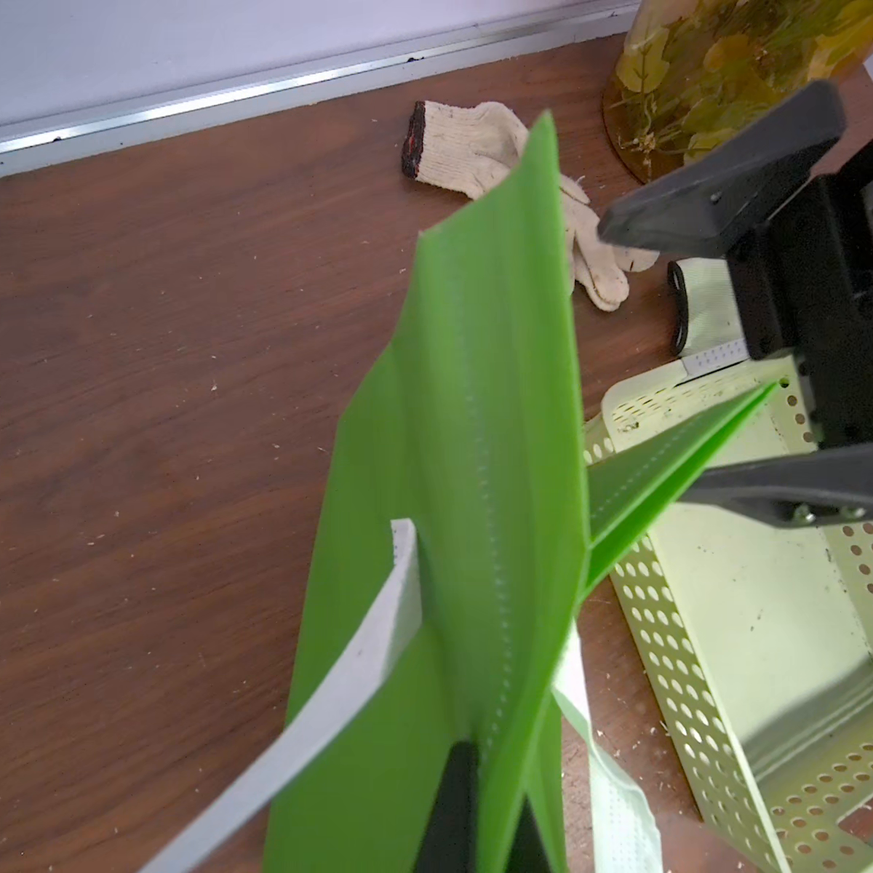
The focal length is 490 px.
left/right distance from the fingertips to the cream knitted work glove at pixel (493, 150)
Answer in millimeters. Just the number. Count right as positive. 22
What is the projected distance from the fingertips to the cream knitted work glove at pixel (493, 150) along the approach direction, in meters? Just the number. 0.389
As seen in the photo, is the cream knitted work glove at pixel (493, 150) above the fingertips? yes
